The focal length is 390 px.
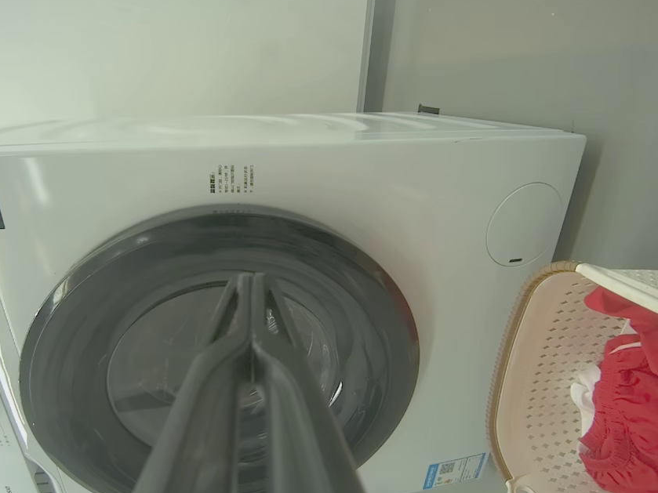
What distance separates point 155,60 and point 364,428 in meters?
0.891

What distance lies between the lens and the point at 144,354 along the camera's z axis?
0.456 meters

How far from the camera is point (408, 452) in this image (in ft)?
2.072

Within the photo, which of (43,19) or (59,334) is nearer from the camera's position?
(59,334)

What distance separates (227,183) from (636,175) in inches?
17.98

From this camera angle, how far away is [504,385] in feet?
1.640

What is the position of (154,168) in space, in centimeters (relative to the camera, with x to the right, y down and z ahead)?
(-17.6, -8.0, 38.0)

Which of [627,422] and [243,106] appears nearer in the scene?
[627,422]

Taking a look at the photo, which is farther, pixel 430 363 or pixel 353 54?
pixel 353 54

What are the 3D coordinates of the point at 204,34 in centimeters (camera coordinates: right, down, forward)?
(-28.4, -48.6, 88.8)

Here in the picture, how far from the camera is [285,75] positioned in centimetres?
96.8

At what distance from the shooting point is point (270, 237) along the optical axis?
418 mm

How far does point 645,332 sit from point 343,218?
325 mm

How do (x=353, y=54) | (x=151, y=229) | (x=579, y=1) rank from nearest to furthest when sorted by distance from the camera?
(x=151, y=229)
(x=579, y=1)
(x=353, y=54)

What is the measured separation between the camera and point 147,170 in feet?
1.242

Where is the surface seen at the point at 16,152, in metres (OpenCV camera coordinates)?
(-0.298, -0.092, 0.337)

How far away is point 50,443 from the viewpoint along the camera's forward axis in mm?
410

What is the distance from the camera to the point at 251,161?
40.8cm

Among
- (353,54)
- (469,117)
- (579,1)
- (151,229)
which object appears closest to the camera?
(151,229)

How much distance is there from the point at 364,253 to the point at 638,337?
300 mm

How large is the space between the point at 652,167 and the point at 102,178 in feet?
1.915

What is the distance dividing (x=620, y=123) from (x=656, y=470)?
378 millimetres

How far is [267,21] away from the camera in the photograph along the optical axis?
912 millimetres
